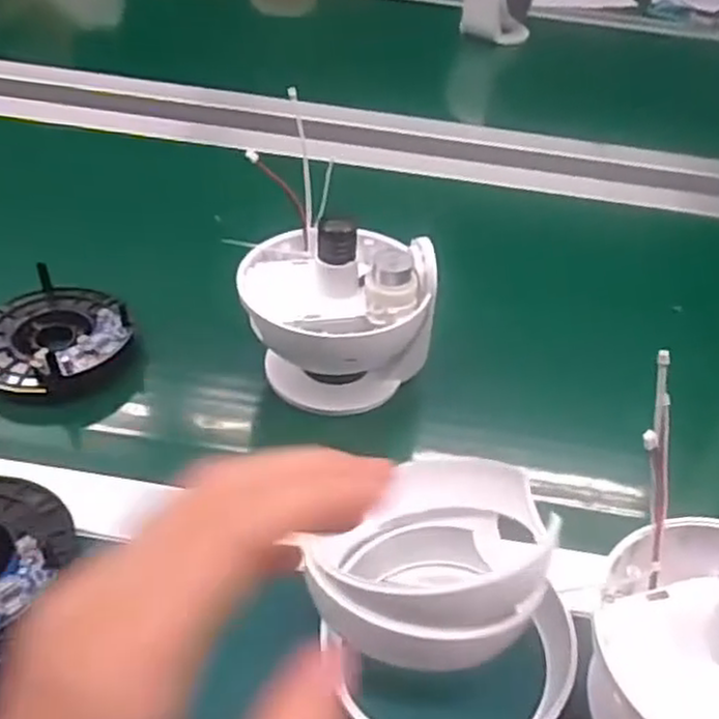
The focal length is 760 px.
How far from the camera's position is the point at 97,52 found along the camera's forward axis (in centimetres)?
172.5

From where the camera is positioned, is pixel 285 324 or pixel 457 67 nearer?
pixel 285 324

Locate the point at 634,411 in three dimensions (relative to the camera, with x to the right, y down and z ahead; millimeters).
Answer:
(368, 70, 986)

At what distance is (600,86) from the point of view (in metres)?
1.048

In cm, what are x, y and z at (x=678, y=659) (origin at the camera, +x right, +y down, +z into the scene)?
(12.9, 12.1, 29.7)

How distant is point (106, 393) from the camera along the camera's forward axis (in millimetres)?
517

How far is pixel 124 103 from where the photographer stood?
2.591 feet

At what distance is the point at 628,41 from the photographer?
1018 mm

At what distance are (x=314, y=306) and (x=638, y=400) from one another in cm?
66.1

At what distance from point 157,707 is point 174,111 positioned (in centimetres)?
72.0

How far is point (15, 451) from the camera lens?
484 mm

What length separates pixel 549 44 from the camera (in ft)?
3.375

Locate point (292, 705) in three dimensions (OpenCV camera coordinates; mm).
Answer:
(-14, 74, 162)

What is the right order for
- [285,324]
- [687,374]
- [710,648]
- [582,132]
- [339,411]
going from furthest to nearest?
[582,132] > [687,374] > [339,411] > [285,324] > [710,648]

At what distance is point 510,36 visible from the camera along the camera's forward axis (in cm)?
99.1

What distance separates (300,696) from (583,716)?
0.753ft

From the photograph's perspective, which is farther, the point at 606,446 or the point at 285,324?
the point at 606,446

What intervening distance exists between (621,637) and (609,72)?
36.69 inches

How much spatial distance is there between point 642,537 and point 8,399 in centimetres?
38.0

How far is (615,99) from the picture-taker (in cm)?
105.2

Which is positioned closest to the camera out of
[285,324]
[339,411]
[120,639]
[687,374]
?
[120,639]

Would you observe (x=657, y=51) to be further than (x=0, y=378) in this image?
Yes

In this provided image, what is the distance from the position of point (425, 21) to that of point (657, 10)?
1.131 ft
